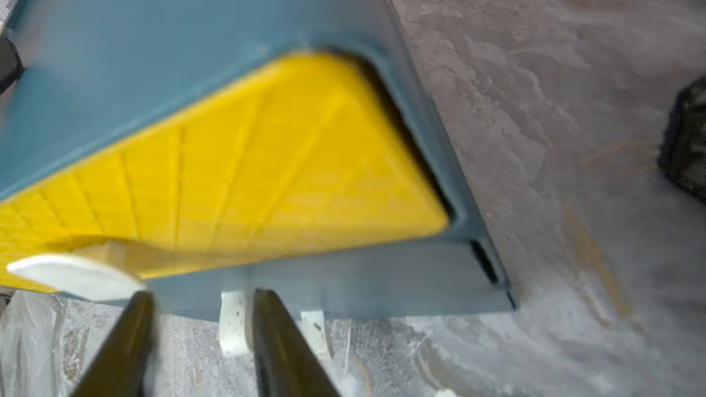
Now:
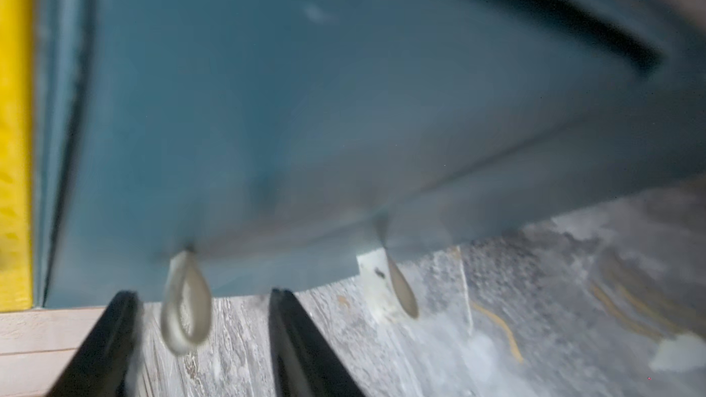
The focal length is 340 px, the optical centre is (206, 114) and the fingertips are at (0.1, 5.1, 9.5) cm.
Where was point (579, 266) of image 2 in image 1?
[412, 346]
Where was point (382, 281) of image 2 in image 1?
[318, 332]
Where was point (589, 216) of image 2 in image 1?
[423, 321]
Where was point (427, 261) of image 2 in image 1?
[328, 322]
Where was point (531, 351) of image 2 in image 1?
[376, 389]
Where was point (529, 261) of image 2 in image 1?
[388, 337]
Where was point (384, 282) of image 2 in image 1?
[319, 333]
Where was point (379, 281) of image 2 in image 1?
[316, 332]
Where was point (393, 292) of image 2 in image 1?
[325, 340]
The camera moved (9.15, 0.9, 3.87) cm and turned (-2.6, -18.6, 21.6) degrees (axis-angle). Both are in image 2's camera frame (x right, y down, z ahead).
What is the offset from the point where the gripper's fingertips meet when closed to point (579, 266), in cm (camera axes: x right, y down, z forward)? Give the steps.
Same point in image 1: (412, 346)
Lens distortion: small, but non-square pixels can throw off triangulation
Depth ≈ 10.4 cm
Right of the camera ≈ 11.5 cm
Down from the camera ≈ 4.4 cm
From the fingertips = (right, down, depth) - fingertips = (11.5, 4.4, 10.4) - (0.1, 5.1, 9.5) = (11.4, -0.7, 0.9) cm
Is that point where the fingertips would close? no
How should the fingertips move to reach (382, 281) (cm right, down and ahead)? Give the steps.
Same point in image 1: (318, 332)
Lens distortion: small
With the camera's turn undone = (318, 332) rotated by (2.6, 18.6, -21.6) degrees = (545, 268)
Parallax in x = 545 - 382 = 163 px
Pixels from centre = 545 - 206 = 339 px
Depth = (focal length * move right - pixels from centre * move ahead) / parallax = (340 * 9.15 - 339 * 3.87) / 163 = (3111 - 1311.93) / 163 = 1799.07 / 163 = 11.0 cm
Right of the camera ≈ 5.7 cm
Down from the camera ≈ 5.1 cm
From the fingertips = (right, down, depth) - fingertips = (5.7, 5.1, 11.0) - (0.1, 5.1, 9.5) = (5.6, 0.0, 1.5) cm
Is that point where the fingertips would close? no
